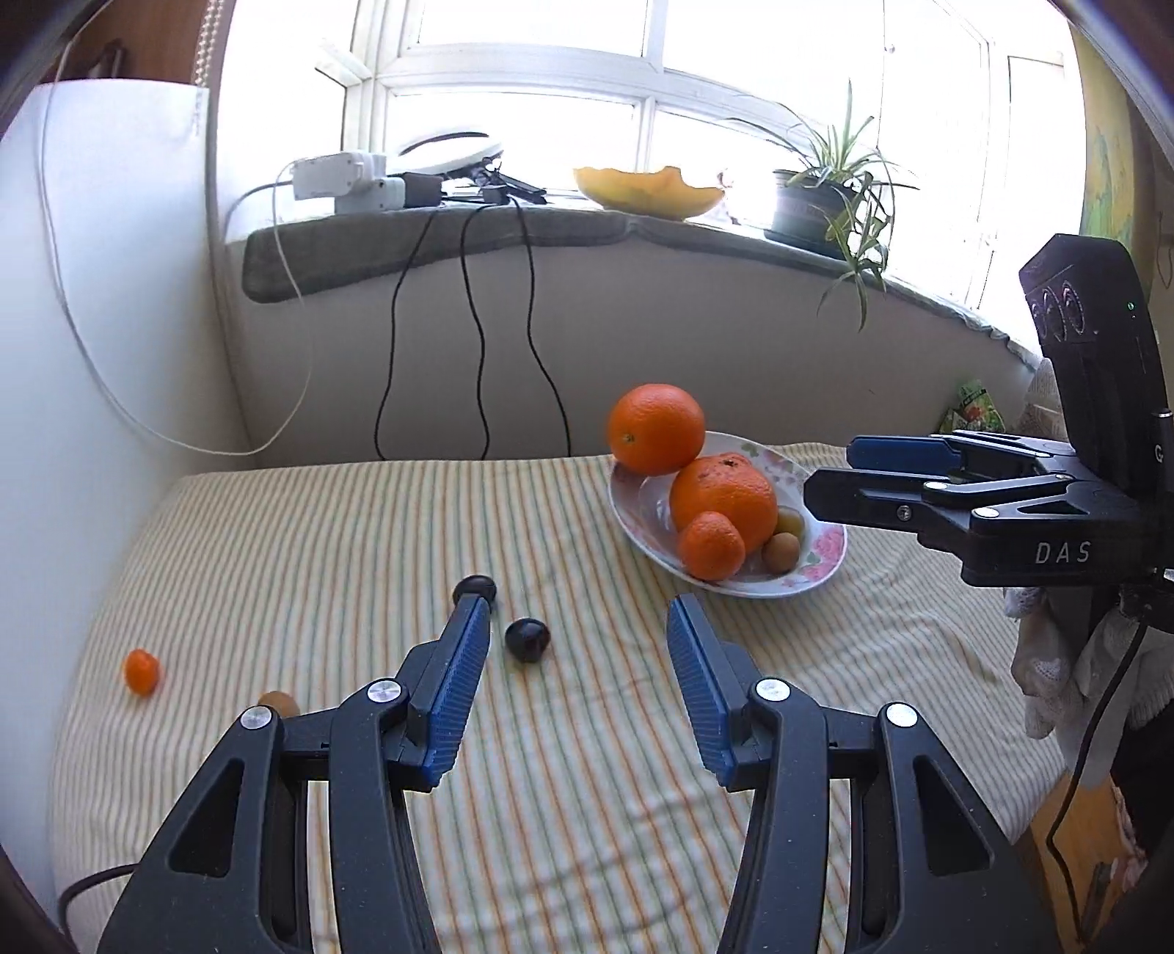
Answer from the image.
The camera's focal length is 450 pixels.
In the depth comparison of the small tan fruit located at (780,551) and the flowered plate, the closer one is the small tan fruit.
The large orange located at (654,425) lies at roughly 27.9 centimetres from the camera.
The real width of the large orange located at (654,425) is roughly 6.6 centimetres.
